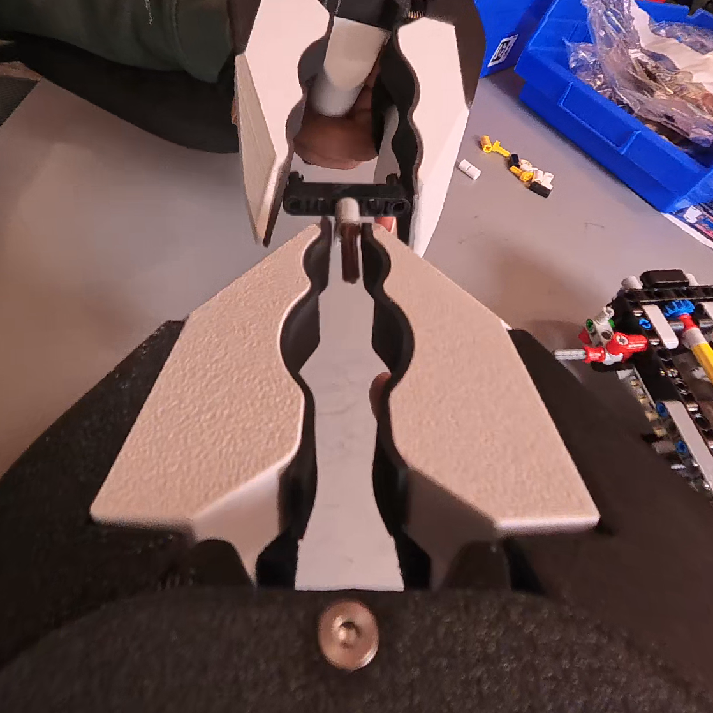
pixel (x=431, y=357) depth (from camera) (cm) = 8.9
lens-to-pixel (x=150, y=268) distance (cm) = 24.2
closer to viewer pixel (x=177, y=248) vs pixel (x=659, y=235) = pixel (x=177, y=248)
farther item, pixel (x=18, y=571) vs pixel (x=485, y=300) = pixel (x=485, y=300)
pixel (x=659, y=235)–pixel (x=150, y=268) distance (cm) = 38.3
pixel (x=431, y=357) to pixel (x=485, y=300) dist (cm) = 22.0
